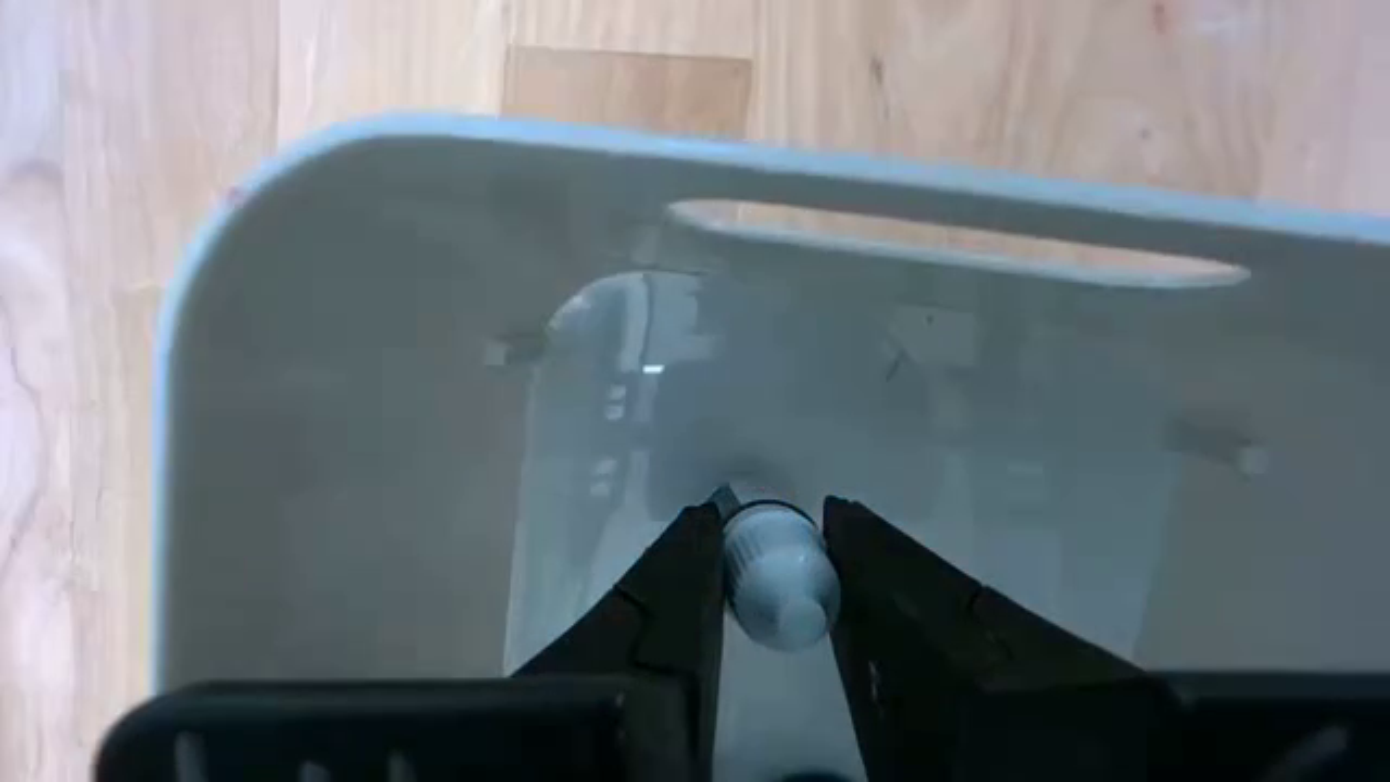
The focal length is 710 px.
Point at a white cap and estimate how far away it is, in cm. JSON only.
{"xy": [785, 585], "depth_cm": 8.5}
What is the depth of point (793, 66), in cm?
11.9
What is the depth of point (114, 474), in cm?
14.3
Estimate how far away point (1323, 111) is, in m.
0.112
